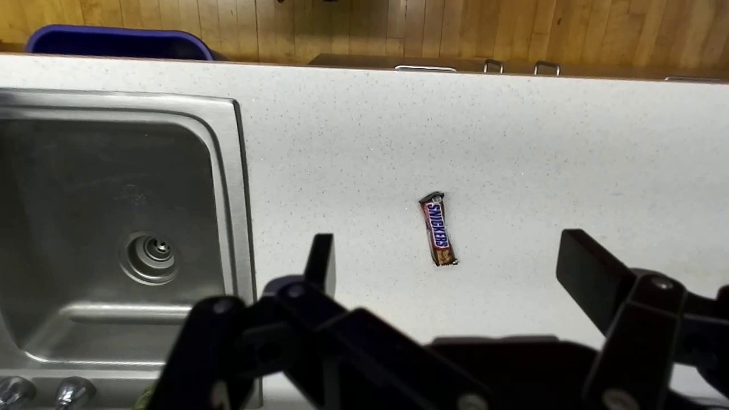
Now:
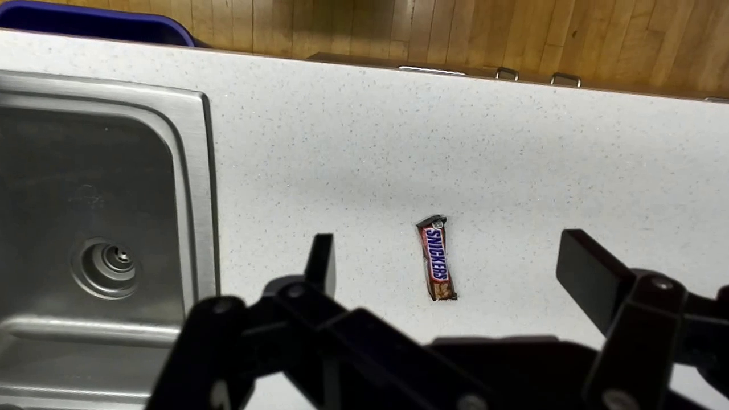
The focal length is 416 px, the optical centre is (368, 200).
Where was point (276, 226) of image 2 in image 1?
[299, 209]
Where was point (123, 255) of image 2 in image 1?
[161, 246]
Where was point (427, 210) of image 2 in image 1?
[427, 188]
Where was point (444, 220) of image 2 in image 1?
[442, 195]
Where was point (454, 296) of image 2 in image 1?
[455, 261]
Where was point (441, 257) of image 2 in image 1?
[441, 227]
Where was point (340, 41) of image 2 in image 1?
[340, 42]
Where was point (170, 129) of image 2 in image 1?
[207, 131]
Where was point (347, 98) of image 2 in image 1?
[354, 97]
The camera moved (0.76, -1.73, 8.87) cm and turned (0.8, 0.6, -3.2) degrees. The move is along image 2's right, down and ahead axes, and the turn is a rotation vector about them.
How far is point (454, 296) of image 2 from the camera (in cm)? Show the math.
Same point in image 1: (455, 261)
Lens distortion: small
With the camera's turn undone = (455, 261) rotated by (-0.8, -0.6, 3.2) degrees = (447, 271)
Disparity in y = 271 − 296 = -25 px
Pixels from centre = 271 − 200 = 71 px
Depth = (focal length × move down − pixels from centre × move ahead) / disparity = (416 × (-1.73) − 71 × 8.87) / (-25) = (-719.68 − 629.77) / (-25) = -1349.45 / (-25) = 54.0 cm
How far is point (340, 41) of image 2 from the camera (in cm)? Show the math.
Same point in image 1: (340, 42)
Lens distortion: small
With the camera's turn undone = (340, 42) rotated by (-0.8, -0.6, 3.2) degrees = (344, 47)
Disparity in y = 47 − 41 = 6 px, too small to triangulate
Estimated depth ≈ 125.5 cm
